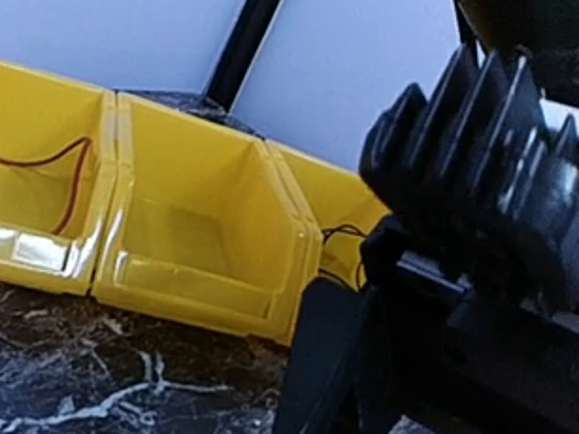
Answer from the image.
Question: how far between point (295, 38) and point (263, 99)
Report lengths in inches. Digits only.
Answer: 3.7

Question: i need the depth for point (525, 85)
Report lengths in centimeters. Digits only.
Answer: 8.9

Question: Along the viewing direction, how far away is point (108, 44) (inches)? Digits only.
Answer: 27.5

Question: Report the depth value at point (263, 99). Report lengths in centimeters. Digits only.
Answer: 86.6

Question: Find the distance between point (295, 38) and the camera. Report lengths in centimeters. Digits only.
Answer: 82.9

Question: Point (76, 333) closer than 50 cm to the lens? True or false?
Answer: True

